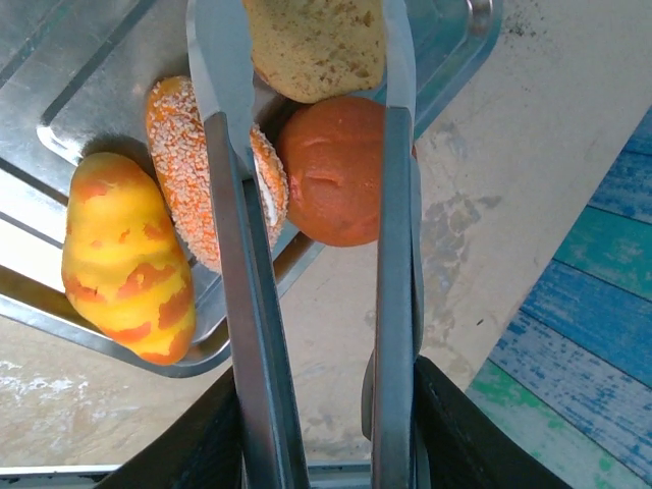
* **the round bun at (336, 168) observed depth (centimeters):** 21.5
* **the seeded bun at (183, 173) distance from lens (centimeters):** 18.3
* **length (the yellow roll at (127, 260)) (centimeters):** 10.4
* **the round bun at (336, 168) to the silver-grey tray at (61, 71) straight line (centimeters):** 13.9
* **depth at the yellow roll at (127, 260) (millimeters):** 198
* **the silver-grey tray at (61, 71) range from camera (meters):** 0.186
